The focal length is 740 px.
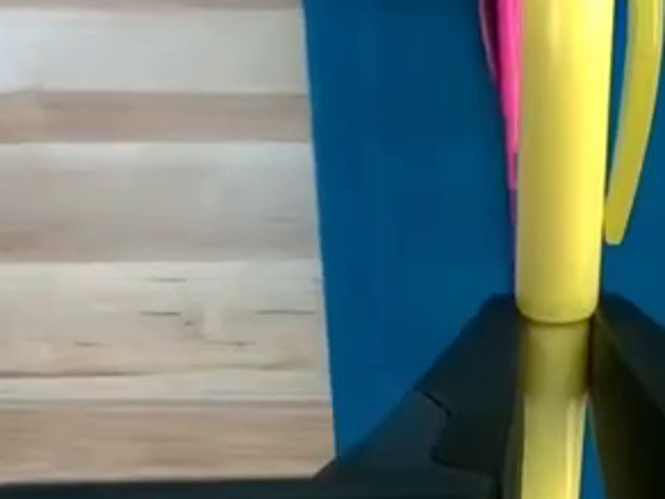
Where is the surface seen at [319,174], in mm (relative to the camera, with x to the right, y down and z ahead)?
(-3, -22, 217)

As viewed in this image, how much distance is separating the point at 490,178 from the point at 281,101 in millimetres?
77

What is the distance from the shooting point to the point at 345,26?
23.3cm

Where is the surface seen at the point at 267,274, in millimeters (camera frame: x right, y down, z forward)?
(-22, 9, 281)

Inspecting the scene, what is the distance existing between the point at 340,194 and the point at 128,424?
0.461 ft

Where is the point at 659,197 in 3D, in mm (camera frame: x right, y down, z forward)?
(118, -18, 250)

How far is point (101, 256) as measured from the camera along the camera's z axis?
0.286 m

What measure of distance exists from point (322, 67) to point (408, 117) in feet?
0.135

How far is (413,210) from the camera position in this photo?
0.866ft

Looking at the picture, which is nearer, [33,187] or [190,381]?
[33,187]

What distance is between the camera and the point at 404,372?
0.949 feet

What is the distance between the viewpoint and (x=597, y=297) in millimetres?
98

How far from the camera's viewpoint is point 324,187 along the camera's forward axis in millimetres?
219

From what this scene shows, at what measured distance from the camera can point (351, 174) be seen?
0.798 ft

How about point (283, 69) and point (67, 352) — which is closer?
point (283, 69)

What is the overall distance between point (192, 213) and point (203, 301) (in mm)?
35

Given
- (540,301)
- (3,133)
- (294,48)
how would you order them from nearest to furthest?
(540,301) < (294,48) < (3,133)

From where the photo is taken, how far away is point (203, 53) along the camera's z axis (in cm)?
25.4

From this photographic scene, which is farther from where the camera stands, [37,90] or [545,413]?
[37,90]

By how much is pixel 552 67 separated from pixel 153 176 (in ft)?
0.668

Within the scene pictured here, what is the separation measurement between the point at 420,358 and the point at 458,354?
20.7 centimetres

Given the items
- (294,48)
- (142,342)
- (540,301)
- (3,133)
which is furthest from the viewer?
(142,342)

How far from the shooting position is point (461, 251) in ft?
0.878
